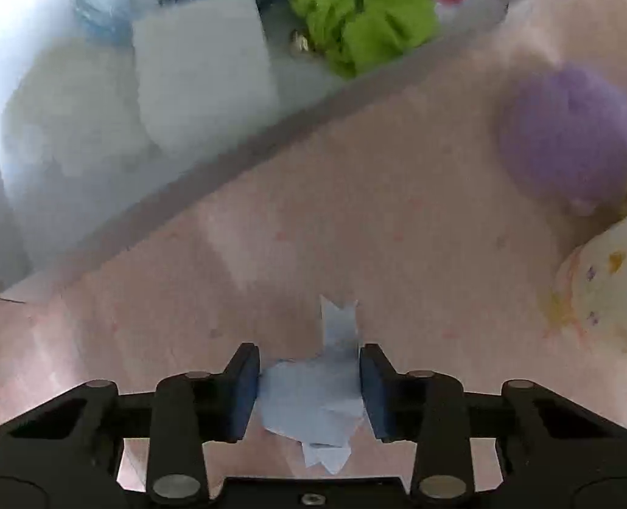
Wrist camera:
The crumpled pale blue tissue is how far from the camera?
About 145 mm.

